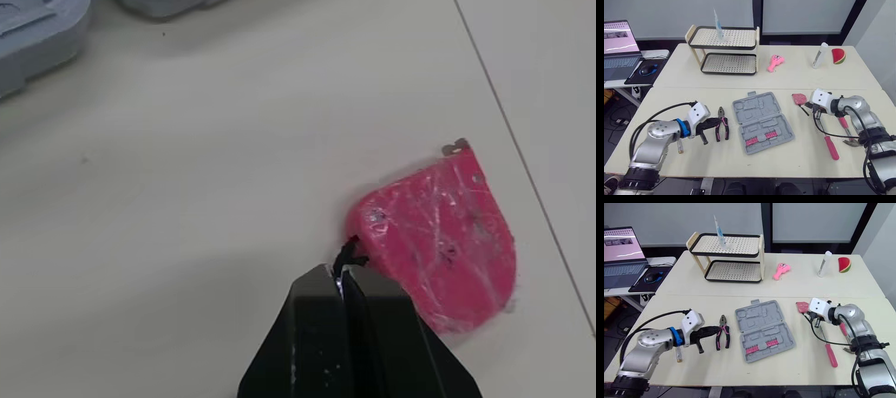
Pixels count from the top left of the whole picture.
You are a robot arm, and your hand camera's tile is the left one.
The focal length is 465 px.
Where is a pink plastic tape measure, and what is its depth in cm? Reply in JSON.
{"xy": [440, 240], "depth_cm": 16.2}
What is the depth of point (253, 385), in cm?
6.2
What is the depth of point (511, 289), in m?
0.171
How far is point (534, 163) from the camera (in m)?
0.212
